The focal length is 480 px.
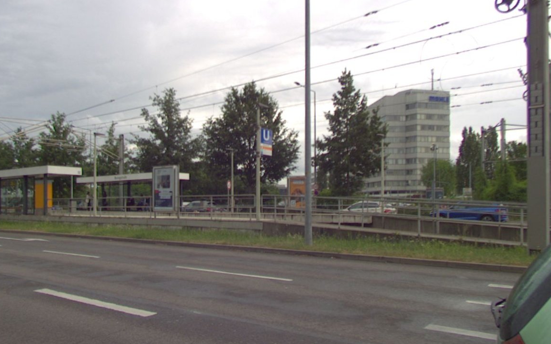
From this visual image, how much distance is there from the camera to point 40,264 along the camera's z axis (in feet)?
35.7

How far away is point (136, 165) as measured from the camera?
51.0 m

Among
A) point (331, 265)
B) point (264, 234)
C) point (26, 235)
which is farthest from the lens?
point (26, 235)

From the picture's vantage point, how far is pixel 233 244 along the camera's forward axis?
1431 centimetres

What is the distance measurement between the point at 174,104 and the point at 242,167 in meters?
13.9

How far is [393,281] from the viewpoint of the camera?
8752mm

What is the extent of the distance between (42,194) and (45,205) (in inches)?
26.0

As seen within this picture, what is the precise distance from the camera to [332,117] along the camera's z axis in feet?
136

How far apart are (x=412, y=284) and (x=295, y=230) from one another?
7411mm

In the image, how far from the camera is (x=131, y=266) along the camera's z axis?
10.7 meters

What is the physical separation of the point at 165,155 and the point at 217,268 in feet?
146

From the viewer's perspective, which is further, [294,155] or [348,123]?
[294,155]

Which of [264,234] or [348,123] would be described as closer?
[264,234]

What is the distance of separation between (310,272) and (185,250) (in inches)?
222

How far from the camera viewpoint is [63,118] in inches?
2681

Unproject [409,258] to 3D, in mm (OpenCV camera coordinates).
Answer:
(3008, 1902, 11164)

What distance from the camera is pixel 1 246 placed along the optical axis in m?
15.8

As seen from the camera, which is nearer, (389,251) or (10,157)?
(389,251)

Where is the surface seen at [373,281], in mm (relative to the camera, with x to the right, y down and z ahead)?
(1730, 1903, 8697)

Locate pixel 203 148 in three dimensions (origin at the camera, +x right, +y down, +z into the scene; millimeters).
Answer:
(-8242, -2660, 54101)

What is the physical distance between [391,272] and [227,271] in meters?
3.31

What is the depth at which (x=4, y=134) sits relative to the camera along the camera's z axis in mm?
30159

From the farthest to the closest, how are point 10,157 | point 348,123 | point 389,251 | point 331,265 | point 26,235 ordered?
point 10,157 → point 348,123 → point 26,235 → point 389,251 → point 331,265
